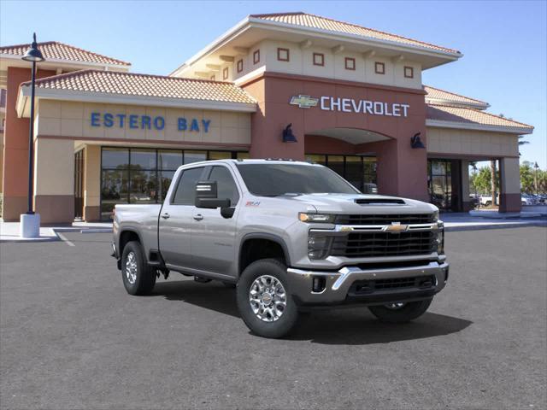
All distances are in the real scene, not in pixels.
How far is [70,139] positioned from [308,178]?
19.5 meters

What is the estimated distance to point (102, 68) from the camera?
30.6 metres

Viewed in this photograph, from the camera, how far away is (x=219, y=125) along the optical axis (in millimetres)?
26719

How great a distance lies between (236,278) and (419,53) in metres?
26.3

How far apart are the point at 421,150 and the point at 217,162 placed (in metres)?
25.7

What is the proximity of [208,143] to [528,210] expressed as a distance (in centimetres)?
2851

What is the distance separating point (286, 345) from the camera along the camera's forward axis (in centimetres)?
546

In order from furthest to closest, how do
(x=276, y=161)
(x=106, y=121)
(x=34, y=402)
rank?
(x=106, y=121)
(x=276, y=161)
(x=34, y=402)

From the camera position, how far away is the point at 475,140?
34.8 metres

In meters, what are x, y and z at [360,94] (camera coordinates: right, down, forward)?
(4.90, -6.25, 28.77)

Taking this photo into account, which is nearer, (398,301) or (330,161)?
(398,301)

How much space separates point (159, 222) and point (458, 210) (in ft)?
119

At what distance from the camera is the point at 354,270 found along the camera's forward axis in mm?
5328

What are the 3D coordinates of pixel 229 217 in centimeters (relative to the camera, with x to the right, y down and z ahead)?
(-55, 15, 636)

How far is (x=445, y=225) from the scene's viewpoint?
24453mm

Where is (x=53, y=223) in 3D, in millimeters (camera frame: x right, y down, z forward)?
(-10235, 855, 23688)

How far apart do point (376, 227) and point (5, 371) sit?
3.90 metres

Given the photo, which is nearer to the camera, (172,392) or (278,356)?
(172,392)

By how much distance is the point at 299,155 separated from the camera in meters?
27.2

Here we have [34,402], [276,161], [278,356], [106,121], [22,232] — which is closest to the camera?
[34,402]

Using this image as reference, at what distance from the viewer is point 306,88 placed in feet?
89.5

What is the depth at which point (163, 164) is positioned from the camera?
29453 mm

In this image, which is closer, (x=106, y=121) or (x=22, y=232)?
(x=22, y=232)
